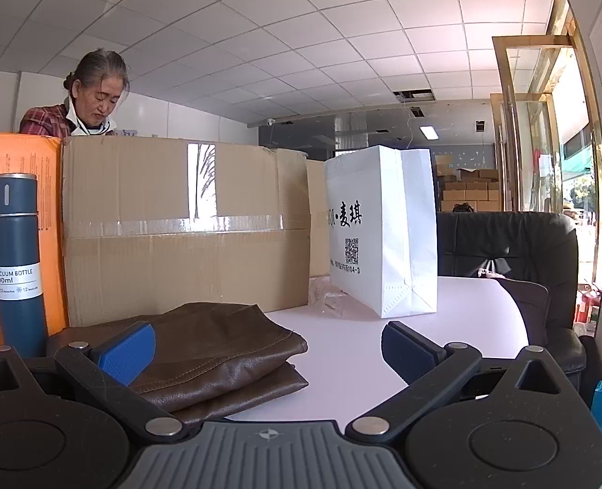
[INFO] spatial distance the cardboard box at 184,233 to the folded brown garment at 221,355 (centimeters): 26
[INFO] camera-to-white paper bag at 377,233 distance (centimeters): 54
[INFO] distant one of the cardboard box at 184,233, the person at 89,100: person
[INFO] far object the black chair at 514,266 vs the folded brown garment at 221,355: black chair
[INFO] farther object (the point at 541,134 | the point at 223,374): point at 541,134
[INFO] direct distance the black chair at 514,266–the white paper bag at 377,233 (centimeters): 126
